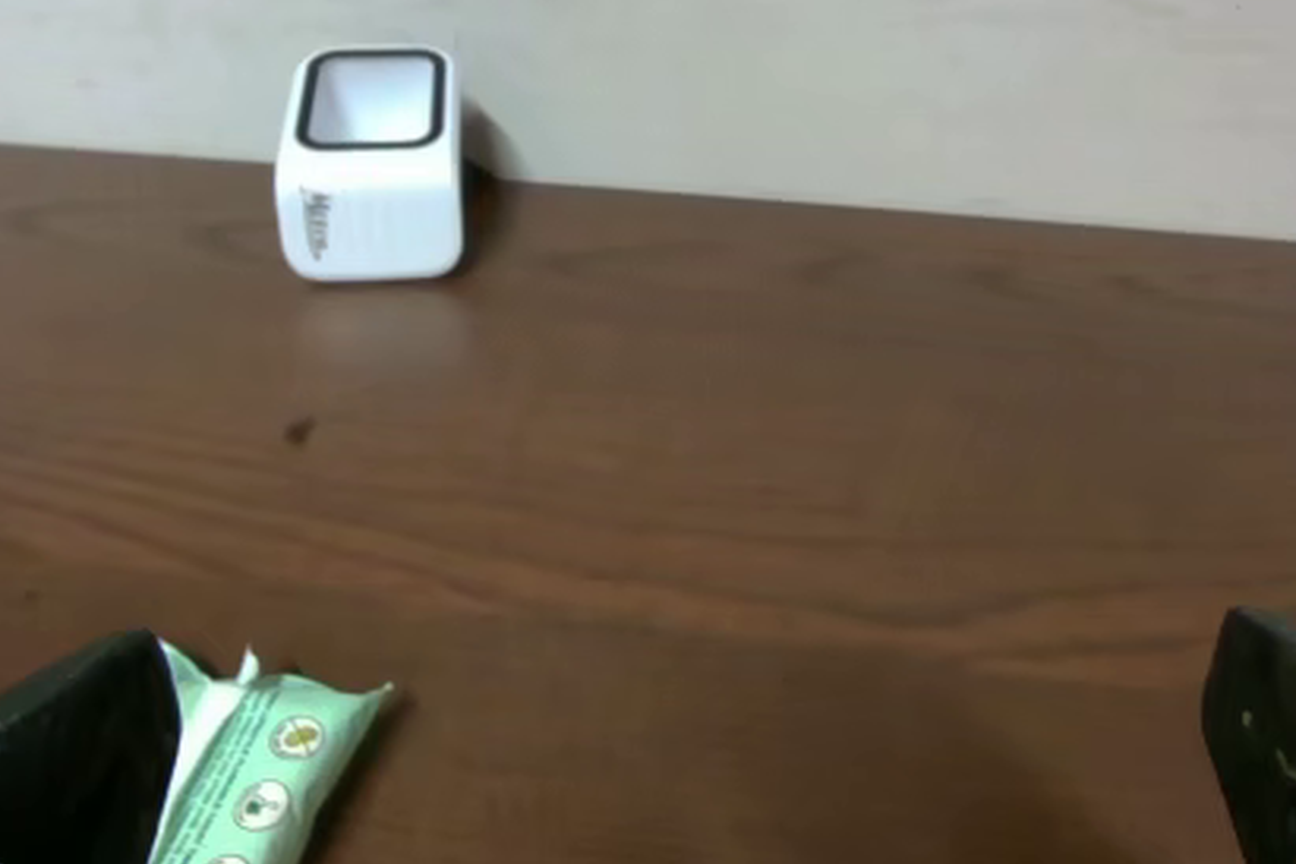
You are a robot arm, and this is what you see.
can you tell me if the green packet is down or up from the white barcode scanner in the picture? Down.
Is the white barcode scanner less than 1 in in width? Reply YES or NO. NO.
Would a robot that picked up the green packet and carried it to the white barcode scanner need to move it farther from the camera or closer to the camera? Farther.
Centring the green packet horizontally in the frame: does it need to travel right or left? Right.
